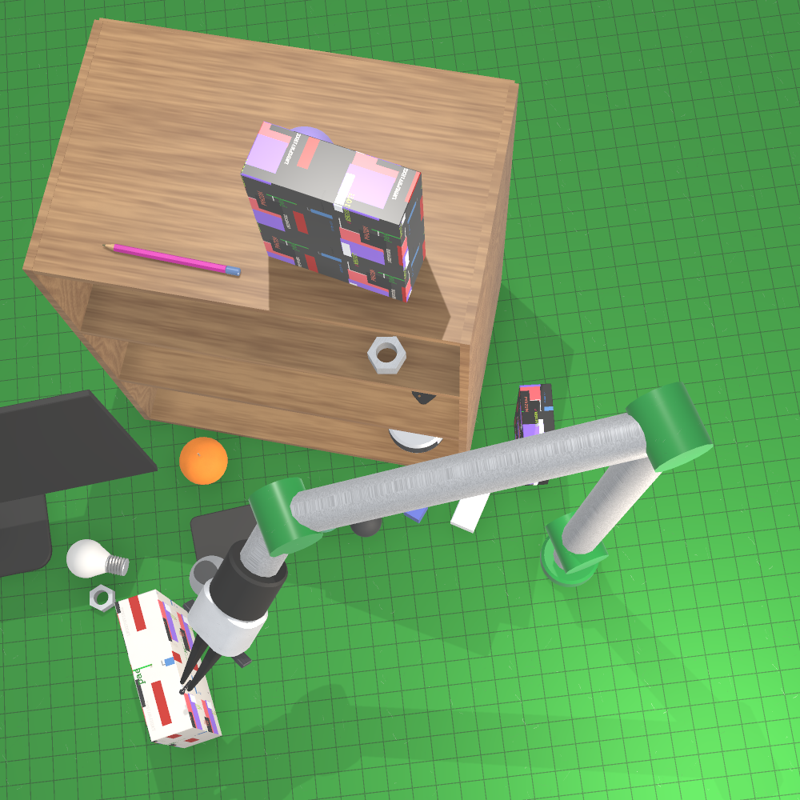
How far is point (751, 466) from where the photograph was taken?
1.911m

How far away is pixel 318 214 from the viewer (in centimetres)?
124.1

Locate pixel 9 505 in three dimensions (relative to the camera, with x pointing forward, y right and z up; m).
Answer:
(1.926, -0.557, -0.150)

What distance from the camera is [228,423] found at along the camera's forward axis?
1948mm

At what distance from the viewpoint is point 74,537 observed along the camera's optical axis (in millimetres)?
1920

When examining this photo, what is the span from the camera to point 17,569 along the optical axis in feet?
6.232

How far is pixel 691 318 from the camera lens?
1.977 metres

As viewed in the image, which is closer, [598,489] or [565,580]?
[598,489]

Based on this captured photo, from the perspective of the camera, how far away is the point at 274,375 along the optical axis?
176.6 centimetres

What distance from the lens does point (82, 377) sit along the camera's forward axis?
1.987 meters

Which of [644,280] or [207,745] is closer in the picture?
[207,745]

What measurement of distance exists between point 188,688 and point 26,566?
1.411ft

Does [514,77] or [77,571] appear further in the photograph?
[514,77]

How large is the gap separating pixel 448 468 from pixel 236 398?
48.9 centimetres

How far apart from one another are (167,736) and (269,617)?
11.22 inches

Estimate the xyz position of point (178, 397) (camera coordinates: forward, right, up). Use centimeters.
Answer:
(196.2, -32.2, 0.4)

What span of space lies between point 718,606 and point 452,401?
1.571 feet
